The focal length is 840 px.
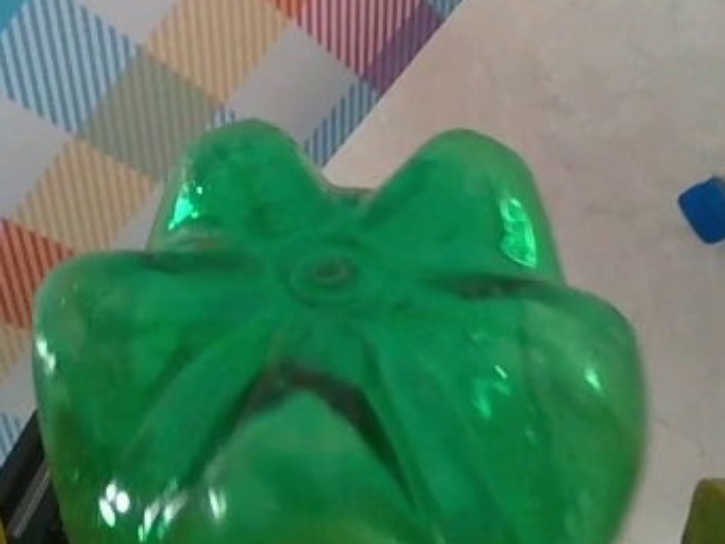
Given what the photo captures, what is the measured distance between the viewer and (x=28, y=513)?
7.22 inches

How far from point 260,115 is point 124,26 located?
0.141 meters

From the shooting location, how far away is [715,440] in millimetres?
415

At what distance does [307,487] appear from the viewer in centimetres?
6.6

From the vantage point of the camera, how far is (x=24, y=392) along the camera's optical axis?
0.744 meters

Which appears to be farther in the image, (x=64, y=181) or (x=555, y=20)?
(x=64, y=181)

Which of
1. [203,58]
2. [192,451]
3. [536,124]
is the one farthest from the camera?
[203,58]

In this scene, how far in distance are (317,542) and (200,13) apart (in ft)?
1.988

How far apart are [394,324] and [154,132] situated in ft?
2.035

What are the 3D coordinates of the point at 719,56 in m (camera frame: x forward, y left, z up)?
(0.490, -0.210, 0.127)

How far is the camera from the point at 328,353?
2.77 inches

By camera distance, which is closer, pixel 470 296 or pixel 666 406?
pixel 470 296

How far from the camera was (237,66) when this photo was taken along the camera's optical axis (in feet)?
2.164

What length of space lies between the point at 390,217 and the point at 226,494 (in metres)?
0.032

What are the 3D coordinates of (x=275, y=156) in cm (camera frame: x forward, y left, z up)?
(8.7, 0.9, 1.2)

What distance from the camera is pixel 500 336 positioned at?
7.2 cm

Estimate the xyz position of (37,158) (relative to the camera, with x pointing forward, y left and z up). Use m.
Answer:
(0.623, 0.249, 0.087)

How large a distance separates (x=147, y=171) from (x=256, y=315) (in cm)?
63.1

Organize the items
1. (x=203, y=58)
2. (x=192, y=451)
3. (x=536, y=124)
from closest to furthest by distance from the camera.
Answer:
(x=192, y=451)
(x=536, y=124)
(x=203, y=58)

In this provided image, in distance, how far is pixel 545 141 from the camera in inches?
21.57

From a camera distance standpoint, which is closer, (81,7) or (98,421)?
(98,421)

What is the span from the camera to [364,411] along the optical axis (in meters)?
0.067
